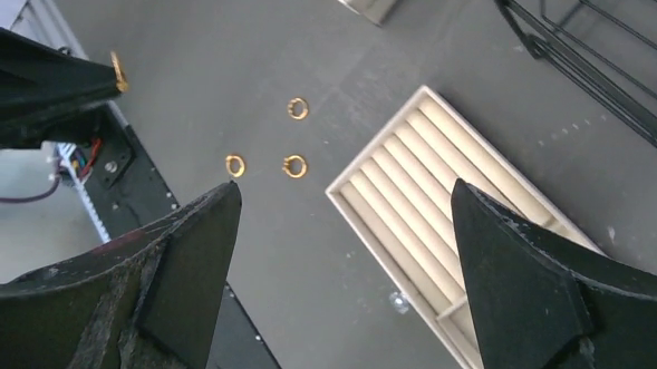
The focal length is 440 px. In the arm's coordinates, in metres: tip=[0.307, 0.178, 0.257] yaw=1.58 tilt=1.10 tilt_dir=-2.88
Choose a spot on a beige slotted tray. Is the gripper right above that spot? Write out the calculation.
Beige slotted tray: pixel (393, 193)
Spot straight below the gripper: (476, 201)
Gap right in the image ≈ -0.069 m
Gap up in the image ≈ 0.008 m
Image right, in the arm's axes = (cos(yaw), sin(yaw)) = (cos(1.58), sin(1.58)) = (-0.009, 1.000)
Image up, in the arm's axes = (-sin(yaw), cos(yaw)) = (-1.000, -0.009)
Move = gap right * image right + gap up * image up = -0.069 * (-0.009, 1.000) + 0.008 * (-1.000, -0.009) = (-0.007, -0.069) m
New position = tip + move = (0.307, 0.178) + (-0.007, -0.069) = (0.300, 0.109) m
Distance to move = sqrt((-0.007)^2 + (-0.069)^2) = 0.069 m
Lined up (within 0.02 m)? 0.069 >= 0.02, so no
